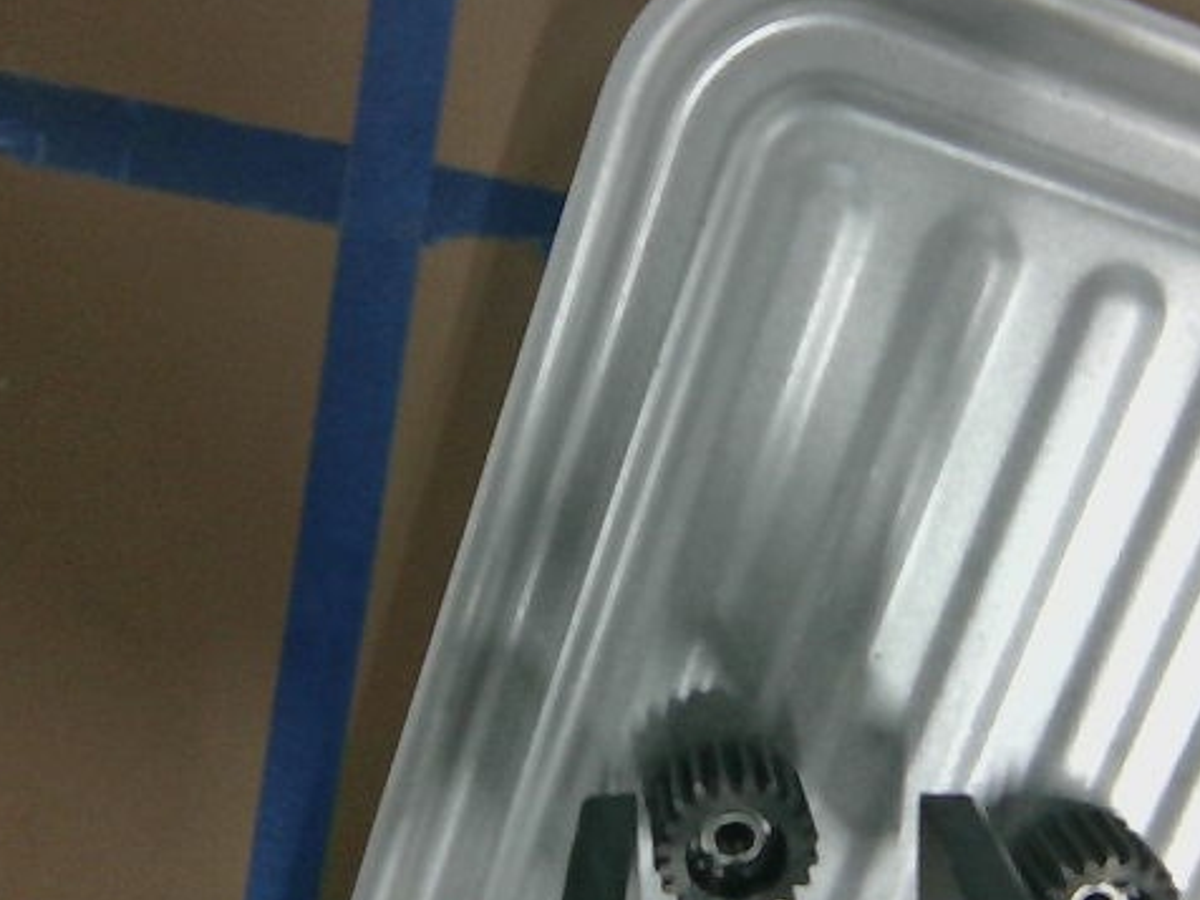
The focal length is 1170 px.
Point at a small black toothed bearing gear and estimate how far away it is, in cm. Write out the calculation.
Location: (727, 807)
Endpoints: (653, 856), (809, 805)
Size in the image = sqrt((809 - 653)^2 + (856 - 805)^2) = 164 px
Real size ≈ 2.1 cm
Distance = focal length * real size / size in the image = 1170 * 2.1 / 164 = 15.0 cm
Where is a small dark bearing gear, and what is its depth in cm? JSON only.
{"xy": [1080, 858], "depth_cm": 15.7}
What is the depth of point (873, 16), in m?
0.139
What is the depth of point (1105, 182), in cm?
14.8
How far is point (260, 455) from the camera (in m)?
0.149
